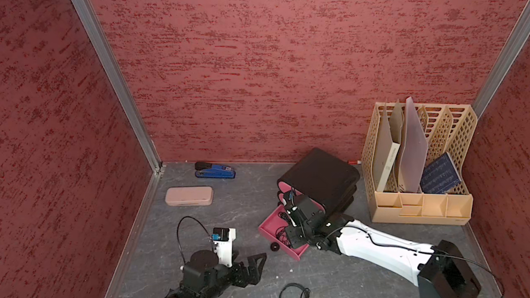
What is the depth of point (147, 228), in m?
1.04
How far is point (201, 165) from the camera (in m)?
1.18
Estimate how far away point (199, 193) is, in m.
1.11
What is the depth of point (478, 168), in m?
1.06
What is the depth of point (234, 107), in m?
1.06
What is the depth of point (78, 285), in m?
0.81
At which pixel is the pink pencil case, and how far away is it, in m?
(175, 196), 1.108 m
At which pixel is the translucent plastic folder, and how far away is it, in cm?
(414, 156), 103.3 cm
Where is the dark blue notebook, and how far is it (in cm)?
(441, 175), 103.4 cm
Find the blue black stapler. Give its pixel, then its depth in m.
(203, 169), 1.175 m
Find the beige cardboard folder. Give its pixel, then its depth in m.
(387, 149), 0.887 m
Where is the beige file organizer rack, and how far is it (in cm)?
(414, 158), 103.3 cm
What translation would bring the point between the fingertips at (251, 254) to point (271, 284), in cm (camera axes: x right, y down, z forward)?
4.8, 11.2, 10.4
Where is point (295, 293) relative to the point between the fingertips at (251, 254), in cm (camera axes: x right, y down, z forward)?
12.1, 13.6, 9.1
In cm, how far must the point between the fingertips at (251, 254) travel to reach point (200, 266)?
22.3
